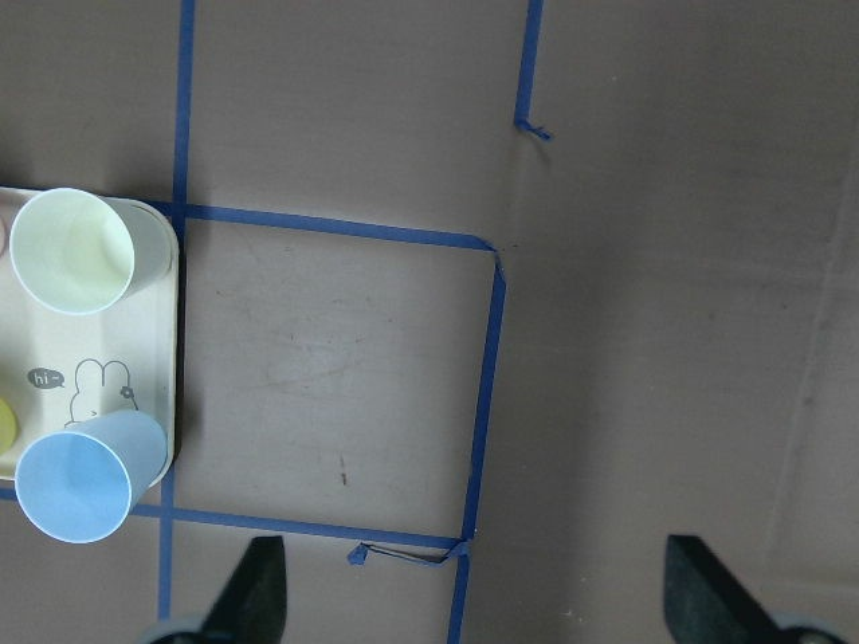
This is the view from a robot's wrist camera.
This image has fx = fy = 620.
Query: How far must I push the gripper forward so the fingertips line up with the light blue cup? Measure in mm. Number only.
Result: 286
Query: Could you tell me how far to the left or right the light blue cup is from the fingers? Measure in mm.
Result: left 272
